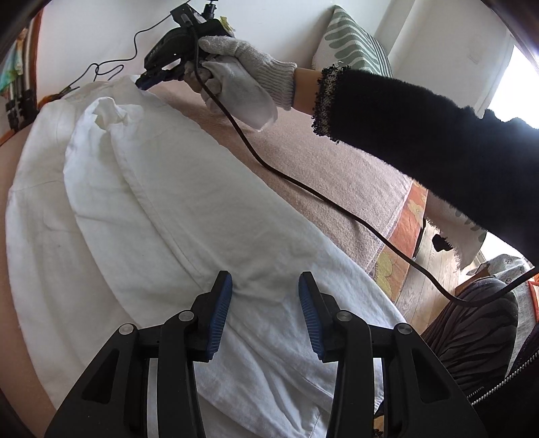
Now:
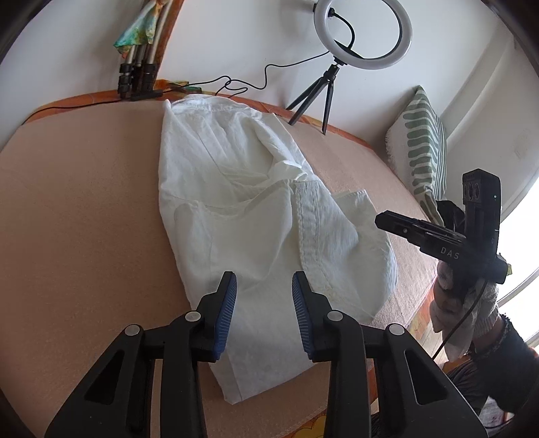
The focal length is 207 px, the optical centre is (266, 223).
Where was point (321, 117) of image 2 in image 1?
hidden
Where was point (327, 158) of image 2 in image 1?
hidden
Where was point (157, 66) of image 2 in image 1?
[34, 88]
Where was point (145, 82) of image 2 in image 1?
[29, 107]
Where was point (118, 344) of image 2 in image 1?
on the gripper
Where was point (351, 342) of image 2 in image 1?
on the gripper
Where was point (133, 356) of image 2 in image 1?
on the gripper
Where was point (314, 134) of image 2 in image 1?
hidden
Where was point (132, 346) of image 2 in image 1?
on the gripper
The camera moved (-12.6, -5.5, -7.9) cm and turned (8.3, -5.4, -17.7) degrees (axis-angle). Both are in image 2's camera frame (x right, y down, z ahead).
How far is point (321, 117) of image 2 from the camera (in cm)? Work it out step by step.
In image 1: hidden, so can't triangulate
Estimated depth ~ 62.7 cm
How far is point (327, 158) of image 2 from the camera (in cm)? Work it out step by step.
In image 1: hidden, so can't triangulate
Estimated depth ~ 42.2 cm
